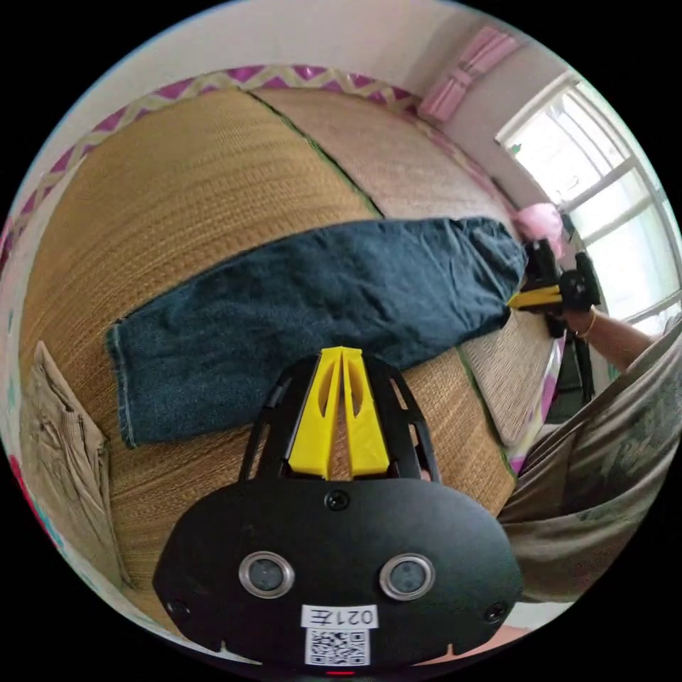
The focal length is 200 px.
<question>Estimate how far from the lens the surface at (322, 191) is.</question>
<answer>14.0 inches</answer>
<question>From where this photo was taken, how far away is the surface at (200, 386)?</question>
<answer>8.4 inches</answer>
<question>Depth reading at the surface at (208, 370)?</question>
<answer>8.6 inches</answer>
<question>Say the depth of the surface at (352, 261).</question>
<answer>12.5 inches</answer>
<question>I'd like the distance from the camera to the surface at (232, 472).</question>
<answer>8.3 inches</answer>
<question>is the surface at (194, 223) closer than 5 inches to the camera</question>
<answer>No</answer>
